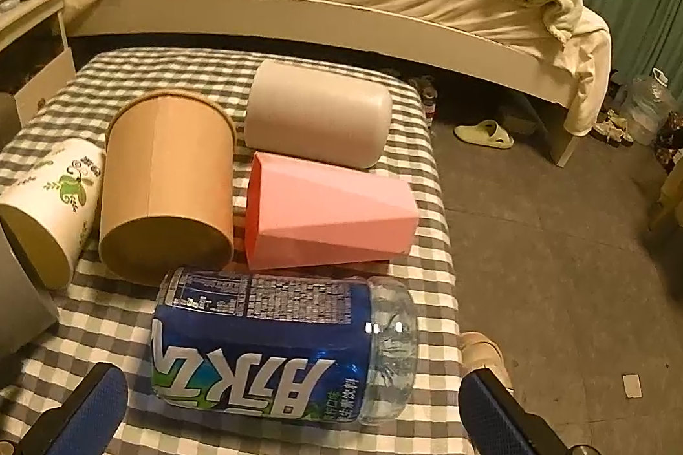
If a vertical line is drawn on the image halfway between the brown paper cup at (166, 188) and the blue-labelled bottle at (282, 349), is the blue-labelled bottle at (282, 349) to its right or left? Right.
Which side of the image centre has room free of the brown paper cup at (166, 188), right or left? Right.
